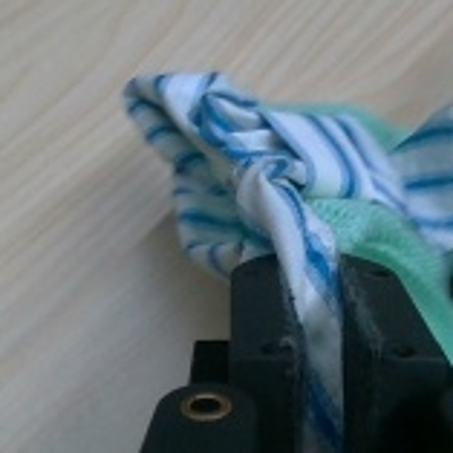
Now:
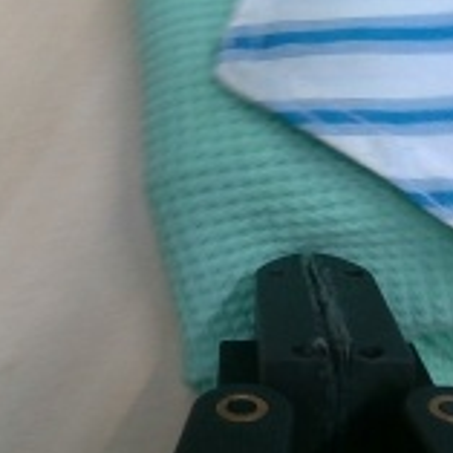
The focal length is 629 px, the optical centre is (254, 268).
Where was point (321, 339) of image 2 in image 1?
on the gripper
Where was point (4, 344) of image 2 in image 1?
out of view
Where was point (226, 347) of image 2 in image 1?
on the gripper
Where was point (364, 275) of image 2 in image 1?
on the gripper
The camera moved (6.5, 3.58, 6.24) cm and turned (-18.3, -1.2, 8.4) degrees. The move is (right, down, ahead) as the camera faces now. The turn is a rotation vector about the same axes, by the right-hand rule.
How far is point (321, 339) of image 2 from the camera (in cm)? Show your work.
Match in image 1: it moves with the camera, so can't triangulate
Estimated depth: about 7.7 cm
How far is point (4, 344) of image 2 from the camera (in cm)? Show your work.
Match in image 1: out of view, so can't triangulate
Estimated depth: about 11.3 cm
